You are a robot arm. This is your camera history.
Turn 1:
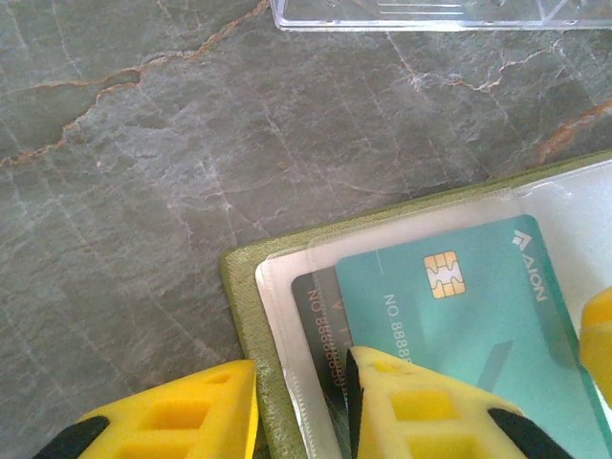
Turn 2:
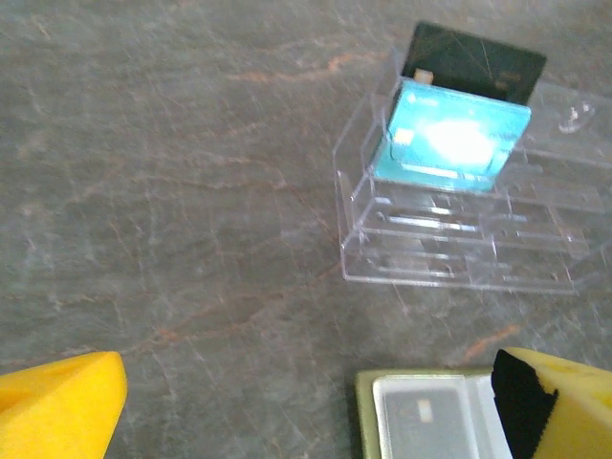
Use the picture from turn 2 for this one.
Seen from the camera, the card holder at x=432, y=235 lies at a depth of 25.2 centimetres.
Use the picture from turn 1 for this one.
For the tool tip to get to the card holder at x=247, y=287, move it 1.5 centimetres left, 1.7 centimetres up and 1.2 centimetres forward.
